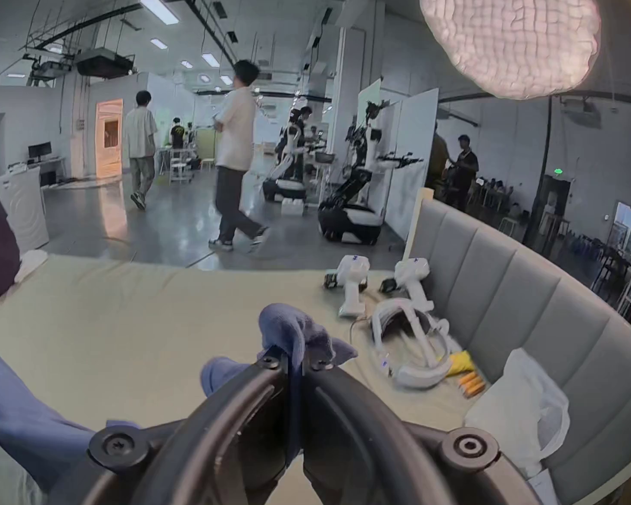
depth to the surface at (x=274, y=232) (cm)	276.1
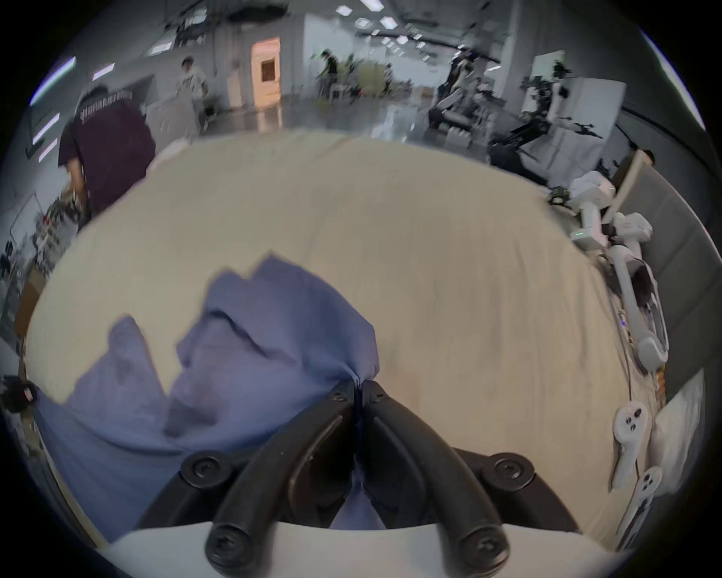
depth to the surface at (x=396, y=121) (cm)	285.4
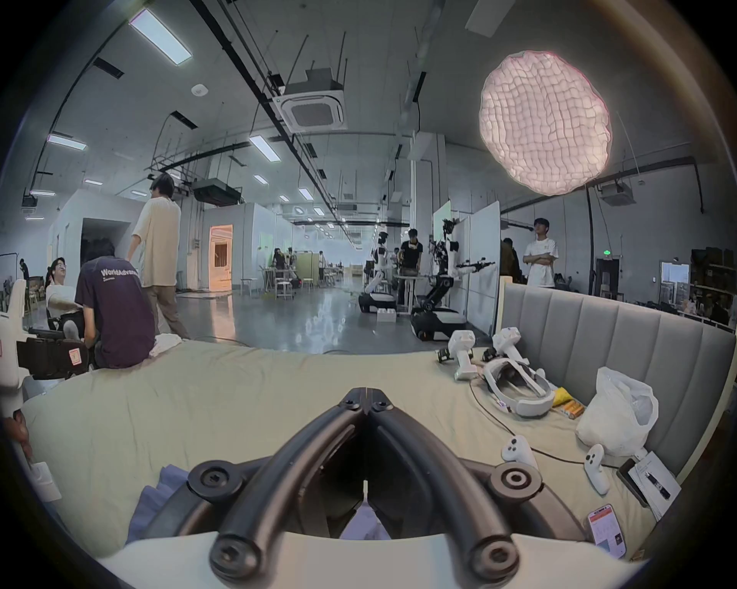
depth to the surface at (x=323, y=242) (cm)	721.6
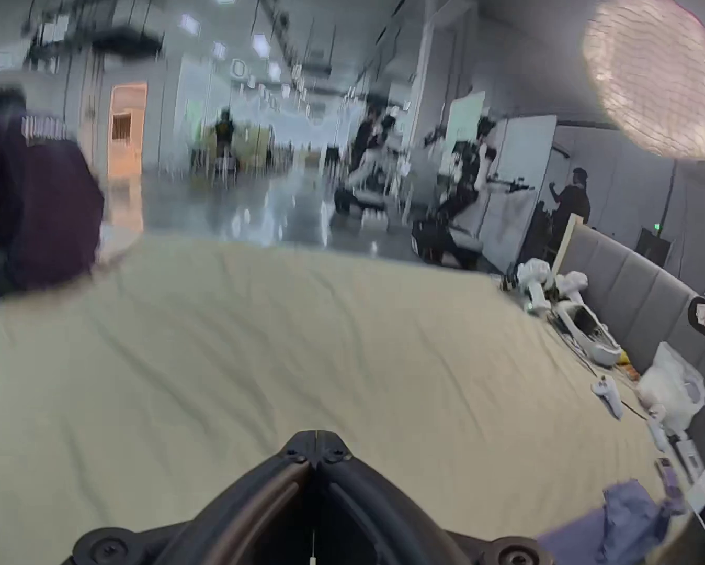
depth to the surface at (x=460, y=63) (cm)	485.7
